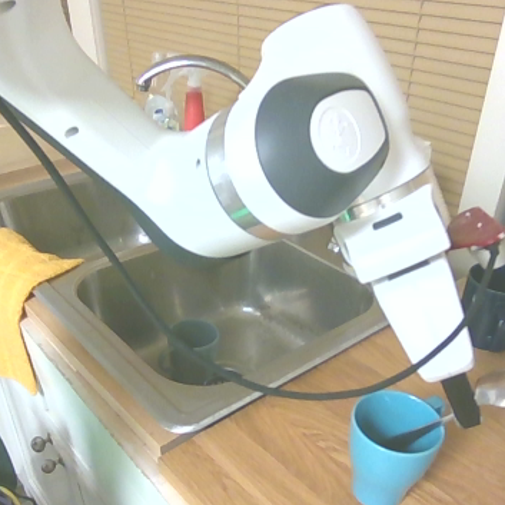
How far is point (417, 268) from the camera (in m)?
0.37
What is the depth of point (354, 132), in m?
0.34
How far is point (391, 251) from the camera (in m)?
0.36
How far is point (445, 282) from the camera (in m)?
0.36
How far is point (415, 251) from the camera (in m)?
0.36
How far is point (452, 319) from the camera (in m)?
0.36
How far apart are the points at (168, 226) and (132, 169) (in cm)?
4.6
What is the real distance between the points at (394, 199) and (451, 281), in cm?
7.5
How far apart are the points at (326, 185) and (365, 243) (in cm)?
6.9
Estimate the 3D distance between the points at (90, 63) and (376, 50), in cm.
19.2
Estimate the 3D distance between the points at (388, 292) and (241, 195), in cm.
11.7
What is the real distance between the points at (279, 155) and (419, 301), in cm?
13.2
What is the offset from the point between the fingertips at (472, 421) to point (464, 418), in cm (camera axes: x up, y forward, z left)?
0.4, -0.9, 1.1
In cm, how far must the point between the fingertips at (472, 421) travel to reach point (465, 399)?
3.1
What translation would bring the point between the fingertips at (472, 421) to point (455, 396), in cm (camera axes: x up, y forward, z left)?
2.3, -1.9, 2.2
